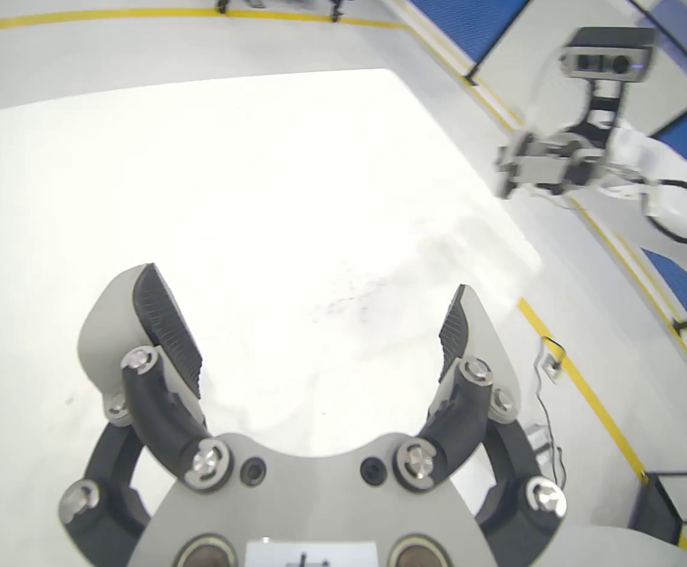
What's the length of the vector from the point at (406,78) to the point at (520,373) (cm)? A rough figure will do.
~226 cm
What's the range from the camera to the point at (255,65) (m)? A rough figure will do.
~1.54 m
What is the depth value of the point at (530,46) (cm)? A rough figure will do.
~233 cm
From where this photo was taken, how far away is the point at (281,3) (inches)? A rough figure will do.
~75 in
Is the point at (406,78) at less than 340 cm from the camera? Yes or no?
yes
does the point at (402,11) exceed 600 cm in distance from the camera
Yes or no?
no
